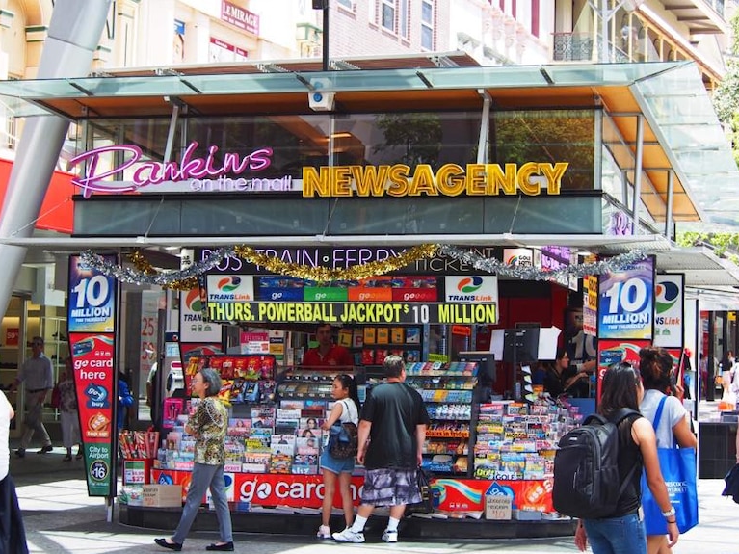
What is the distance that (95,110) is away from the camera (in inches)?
546

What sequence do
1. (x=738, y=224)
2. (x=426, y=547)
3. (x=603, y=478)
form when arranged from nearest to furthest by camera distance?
(x=603, y=478) < (x=426, y=547) < (x=738, y=224)

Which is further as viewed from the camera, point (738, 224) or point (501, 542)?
point (738, 224)

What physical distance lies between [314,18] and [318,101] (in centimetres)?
1675

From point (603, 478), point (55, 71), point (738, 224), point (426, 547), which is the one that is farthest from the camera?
point (738, 224)

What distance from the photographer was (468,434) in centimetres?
1297

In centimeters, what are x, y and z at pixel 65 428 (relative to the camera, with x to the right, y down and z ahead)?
(-457, 227, 2054)

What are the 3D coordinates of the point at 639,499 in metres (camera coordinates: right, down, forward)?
(1.42, 1.17, 7.17)

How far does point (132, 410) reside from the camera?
76.4 feet

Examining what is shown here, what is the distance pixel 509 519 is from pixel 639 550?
18.6ft

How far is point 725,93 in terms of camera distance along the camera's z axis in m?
36.8

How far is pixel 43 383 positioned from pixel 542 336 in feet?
31.6

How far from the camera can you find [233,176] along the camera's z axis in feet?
44.0

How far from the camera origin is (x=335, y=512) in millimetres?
13058

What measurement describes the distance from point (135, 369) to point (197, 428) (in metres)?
14.6

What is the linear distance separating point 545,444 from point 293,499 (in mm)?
2474

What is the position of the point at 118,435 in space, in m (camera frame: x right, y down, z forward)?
(-2.54, 1.60, 13.81)

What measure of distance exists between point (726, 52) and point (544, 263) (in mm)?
34467

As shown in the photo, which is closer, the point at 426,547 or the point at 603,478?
the point at 603,478

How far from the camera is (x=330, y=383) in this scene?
13691 millimetres

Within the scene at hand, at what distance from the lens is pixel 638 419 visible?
23.5 ft

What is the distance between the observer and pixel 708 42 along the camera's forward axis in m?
48.5
